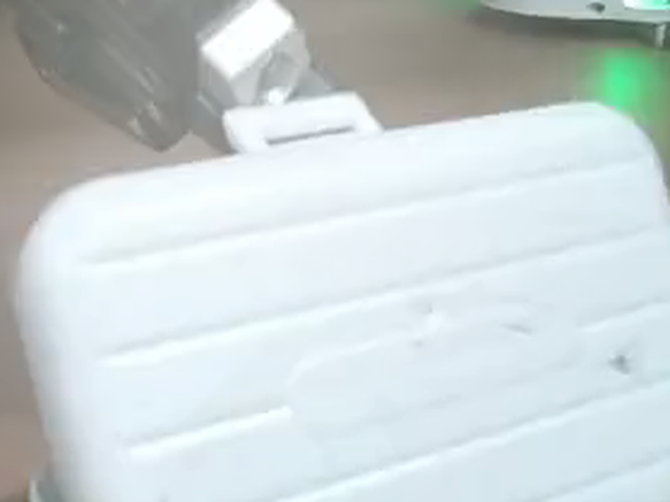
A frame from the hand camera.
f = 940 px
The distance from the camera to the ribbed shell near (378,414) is 12.9 cm.
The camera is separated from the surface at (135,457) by 11.5 cm.
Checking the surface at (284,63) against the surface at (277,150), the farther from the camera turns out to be the surface at (284,63).
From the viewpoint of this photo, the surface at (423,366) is 13.3 cm away.
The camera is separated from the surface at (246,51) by 17.6 cm.
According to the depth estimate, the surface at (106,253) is 11.8 cm from the camera.
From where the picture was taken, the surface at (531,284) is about 14.2 cm away.
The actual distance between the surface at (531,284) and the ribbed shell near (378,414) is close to 3.2 cm.
